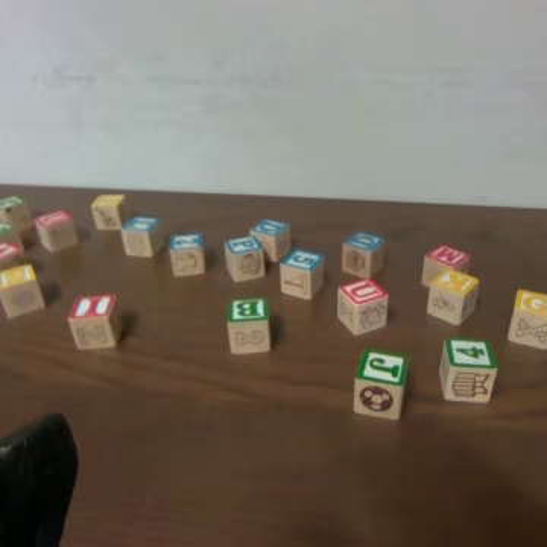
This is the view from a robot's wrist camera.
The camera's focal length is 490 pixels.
the yellow-topped cube at (537, 306) distance along gripper axis ... 25 centimetres
lateral move to align with the yellow-topped cube at (537, 306) ... right 17 centimetres
